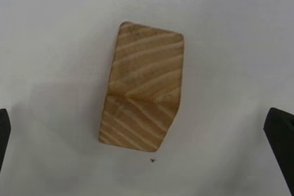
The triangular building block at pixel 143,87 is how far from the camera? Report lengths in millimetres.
roughly 114 mm
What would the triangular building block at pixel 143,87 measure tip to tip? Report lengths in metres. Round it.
roughly 0.05 m
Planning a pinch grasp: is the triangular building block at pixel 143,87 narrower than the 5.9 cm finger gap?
yes
